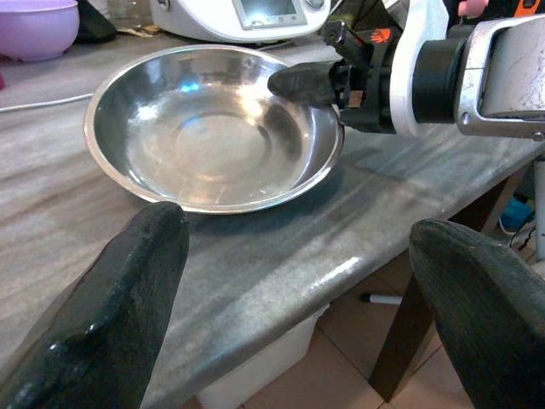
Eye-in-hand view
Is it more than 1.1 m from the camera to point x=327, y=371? no
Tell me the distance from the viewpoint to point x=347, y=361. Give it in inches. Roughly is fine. 35 in
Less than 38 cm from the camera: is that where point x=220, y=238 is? yes
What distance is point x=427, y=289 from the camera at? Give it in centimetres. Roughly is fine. 9 cm
